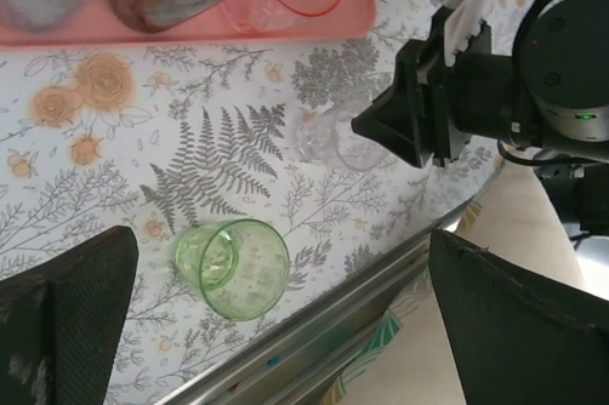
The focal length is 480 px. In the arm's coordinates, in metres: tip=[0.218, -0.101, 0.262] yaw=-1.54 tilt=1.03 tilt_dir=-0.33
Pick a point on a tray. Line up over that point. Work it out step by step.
Tray: at (94, 26)
Spot straight below the gripper: (118, 218)
Error right in the image ~ -0.022 m
Error up in the image ~ 0.148 m
Image right, in the arm's axes = (cos(yaw), sin(yaw)) = (cos(-1.54), sin(-1.54)) = (0.031, -1.000)
Image up, in the arm's axes = (-sin(yaw), cos(yaw)) = (1.000, 0.031)
Move = error right * image right + error up * image up = -0.022 * (0.031, -1.000) + 0.148 * (1.000, 0.031) = (0.147, 0.027) m
Goal = tip + move = (0.218, -0.101) + (0.147, 0.027) = (0.365, -0.074) m
Distance to move = sqrt(0.147**2 + 0.027**2) = 0.149 m
Lined up to begin with (within 0.02 m)? 0.149 >= 0.02, so no
